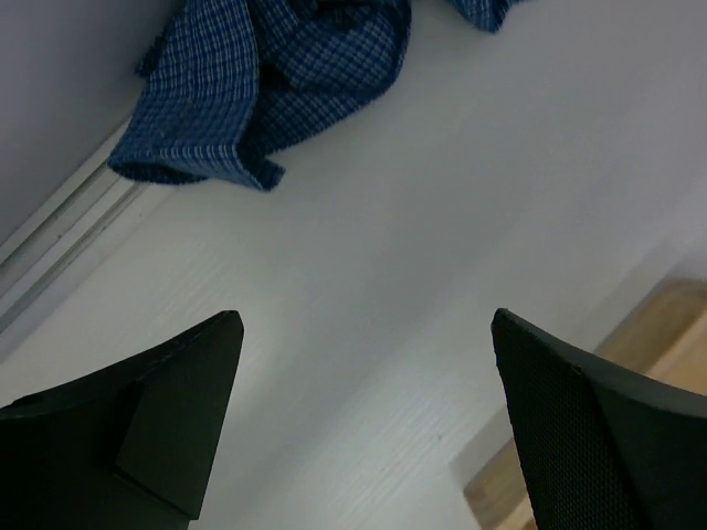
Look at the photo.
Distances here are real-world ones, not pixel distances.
Question: Work out how far the point at 410,278 is from the point at 572,354.
Answer: approximately 8.6 inches

Question: Need depth of the point at 592,495 from the camera.
Answer: approximately 3.2 inches

Question: What distance is the point at 178,506 from the camera at?
Answer: approximately 4.0 inches

Question: Can you measure the point at 600,170 to the point at 566,369?
Answer: approximately 11.3 inches

Question: So how far away from us is the point at 233,390 in this picture?
Answer: approximately 12.3 inches

Question: Which would the camera see as farther away: the point at 566,369 or the point at 600,170?
Answer: the point at 600,170

Question: Please estimate how far the point at 592,495 lies from the point at 178,506.
Answer: approximately 3.6 inches

